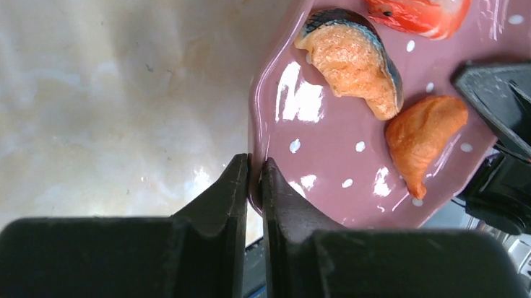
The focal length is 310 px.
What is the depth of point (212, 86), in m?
0.193
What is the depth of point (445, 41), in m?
0.182
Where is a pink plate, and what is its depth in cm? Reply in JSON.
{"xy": [316, 130], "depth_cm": 16.3}
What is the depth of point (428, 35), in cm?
15.5
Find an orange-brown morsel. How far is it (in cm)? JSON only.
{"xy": [420, 130], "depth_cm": 17.3}
